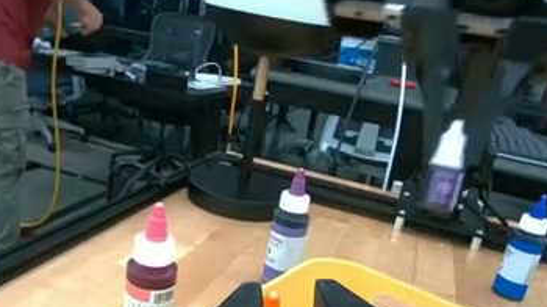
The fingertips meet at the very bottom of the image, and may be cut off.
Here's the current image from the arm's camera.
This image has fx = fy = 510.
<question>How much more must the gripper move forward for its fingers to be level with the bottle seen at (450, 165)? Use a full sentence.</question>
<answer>Along the gripper's pointing direction, the bottle seen at (450, 165) lies ahead of the fingertips by 0.170 m.</answer>
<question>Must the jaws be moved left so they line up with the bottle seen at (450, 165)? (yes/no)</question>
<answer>no</answer>
